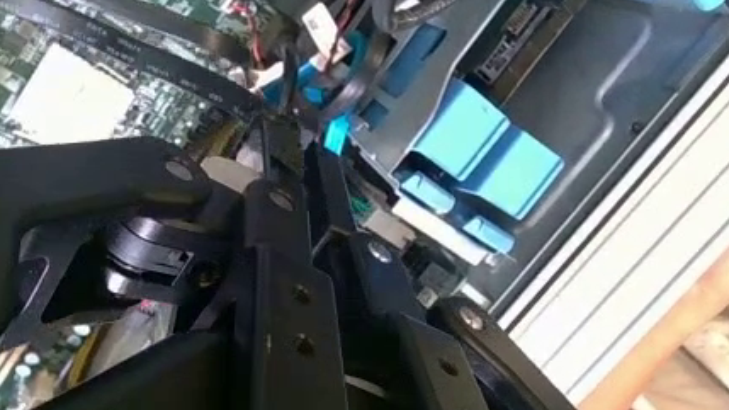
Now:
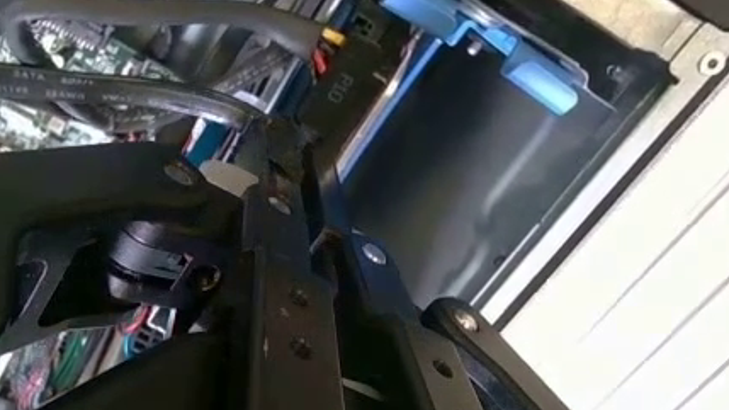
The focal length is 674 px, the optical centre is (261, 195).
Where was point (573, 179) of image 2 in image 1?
[702, 60]
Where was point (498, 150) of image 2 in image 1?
[595, 59]
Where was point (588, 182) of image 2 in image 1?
[724, 58]
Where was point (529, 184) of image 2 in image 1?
[643, 75]
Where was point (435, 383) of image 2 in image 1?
on the gripper
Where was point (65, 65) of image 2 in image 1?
out of view
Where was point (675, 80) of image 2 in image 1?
out of view
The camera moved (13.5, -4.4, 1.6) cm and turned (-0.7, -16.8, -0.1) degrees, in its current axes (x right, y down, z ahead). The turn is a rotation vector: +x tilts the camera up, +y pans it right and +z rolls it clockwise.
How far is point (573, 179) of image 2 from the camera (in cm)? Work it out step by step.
Match in image 1: (702, 60)
Lens distortion: small
Corrected for the turn = (702, 60) rotated by (0.7, 16.8, 0.1) degrees = (1067, 10)
Shift in x = 1067 - 573 = 494 px
Pixels from centre = 1067 - 261 = 806 px
Depth = (focal length * move right - pixels from centre * move ahead) / shift = (674 * 13.5 - 806 * 1.6) / 494 = (9099 - 1289.6) / 494 = 7809.4 / 494 = 15.8 cm
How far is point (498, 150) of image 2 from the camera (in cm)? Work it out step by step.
Match in image 1: (595, 59)
Lens distortion: small
Corrected for the turn = (595, 59) rotated by (0.7, 16.8, 0.1) degrees = (895, 19)
Shift in x = 895 - 498 = 397 px
Pixels from centre = 895 - 261 = 634 px
Depth = (focal length * move right - pixels from centre * move ahead) / shift = (674 * 13.5 - 634 * 1.6) / 397 = (9099 - 1014.4) / 397 = 8084.6 / 397 = 20.4 cm
